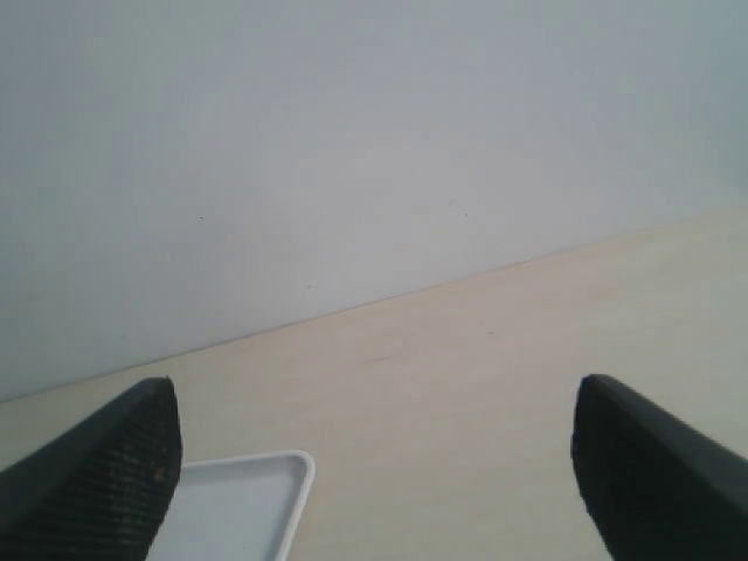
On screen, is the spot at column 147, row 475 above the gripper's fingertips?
No.
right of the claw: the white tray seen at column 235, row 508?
No.
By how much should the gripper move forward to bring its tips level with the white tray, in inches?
~10.0 inches.
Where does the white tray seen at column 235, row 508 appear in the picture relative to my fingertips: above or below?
Below.
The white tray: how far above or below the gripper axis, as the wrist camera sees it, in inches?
10.5 inches down.
